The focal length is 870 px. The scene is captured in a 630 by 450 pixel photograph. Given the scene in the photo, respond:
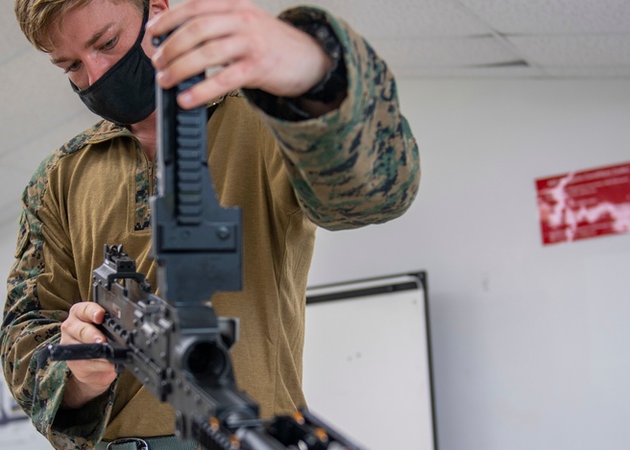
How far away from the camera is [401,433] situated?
11.9 ft

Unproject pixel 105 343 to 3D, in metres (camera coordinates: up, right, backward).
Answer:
(-0.12, -0.21, -0.86)

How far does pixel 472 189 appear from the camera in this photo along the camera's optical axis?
12.3 feet

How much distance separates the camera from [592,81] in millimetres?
3437

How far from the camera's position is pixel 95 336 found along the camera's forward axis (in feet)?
2.98

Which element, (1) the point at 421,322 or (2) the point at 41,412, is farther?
(1) the point at 421,322

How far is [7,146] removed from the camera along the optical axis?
400 centimetres

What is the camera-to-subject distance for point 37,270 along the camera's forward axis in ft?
4.15

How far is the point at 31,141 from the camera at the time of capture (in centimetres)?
405

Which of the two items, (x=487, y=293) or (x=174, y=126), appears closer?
(x=174, y=126)

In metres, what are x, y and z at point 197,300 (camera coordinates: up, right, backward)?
(-0.06, -0.09, -0.68)

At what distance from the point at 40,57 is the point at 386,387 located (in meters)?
1.93

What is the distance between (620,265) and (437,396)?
37.6 inches

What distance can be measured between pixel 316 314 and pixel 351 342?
0.25m

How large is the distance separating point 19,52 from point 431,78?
172cm

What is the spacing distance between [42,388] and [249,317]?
0.26m

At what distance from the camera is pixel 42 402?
3.36 ft

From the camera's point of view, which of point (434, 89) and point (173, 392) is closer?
point (173, 392)

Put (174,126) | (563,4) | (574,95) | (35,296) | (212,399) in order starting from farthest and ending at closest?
(574,95) > (563,4) > (35,296) > (174,126) > (212,399)

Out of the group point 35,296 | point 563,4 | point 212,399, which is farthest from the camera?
point 563,4

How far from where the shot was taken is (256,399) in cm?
106

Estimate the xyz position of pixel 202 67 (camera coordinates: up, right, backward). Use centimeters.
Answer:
(12, -9, -67)

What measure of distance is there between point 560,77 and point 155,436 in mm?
2808
